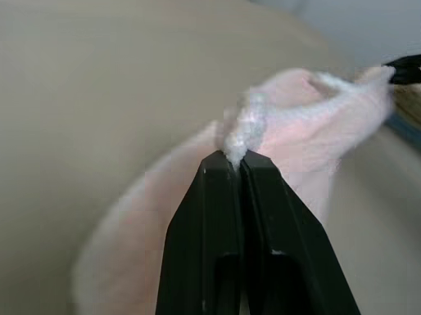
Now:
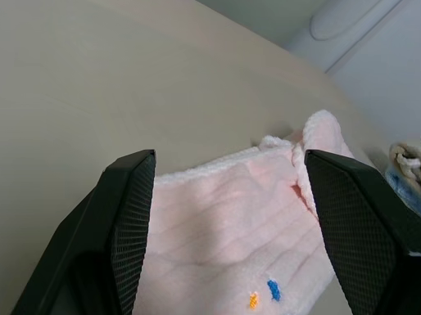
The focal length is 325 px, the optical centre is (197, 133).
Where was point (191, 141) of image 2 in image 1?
[171, 120]
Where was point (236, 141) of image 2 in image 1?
[213, 108]
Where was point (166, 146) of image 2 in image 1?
[149, 132]
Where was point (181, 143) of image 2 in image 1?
[162, 125]
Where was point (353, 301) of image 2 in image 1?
on the gripper
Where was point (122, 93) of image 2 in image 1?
[94, 92]
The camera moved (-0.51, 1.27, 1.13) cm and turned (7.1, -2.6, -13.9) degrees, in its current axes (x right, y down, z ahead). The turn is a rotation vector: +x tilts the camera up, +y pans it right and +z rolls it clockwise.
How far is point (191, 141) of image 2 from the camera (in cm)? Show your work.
Match in image 1: (171, 120)
Lens distortion: small
With the camera's turn undone = (171, 120) rotated by (-7.1, 2.6, 13.9) degrees = (185, 156)
Shift in y = 156 - 141 = 15 px
Pixels from centre = 156 - 133 = 23 px
Depth = (focal length * move down - pixels from centre * move ahead) / shift = (325 * 1.27 - 23 * 1.13) / 15 = (412.75 - 25.99) / 15 = 386.76 / 15 = 25.8 cm
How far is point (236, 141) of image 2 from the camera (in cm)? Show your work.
Match in image 1: (213, 108)
Lens distortion: small
With the camera's turn undone = (213, 108) rotated by (-7.1, 2.6, 13.9) degrees = (228, 154)
Shift in y = 154 - 141 = 13 px
Pixels from centre = 154 - 133 = 21 px
Depth = (focal length * move down - pixels from centre * move ahead) / shift = (325 * 1.27 - 21 * 1.13) / 13 = (412.75 - 23.73) / 13 = 389.02 / 13 = 29.9 cm
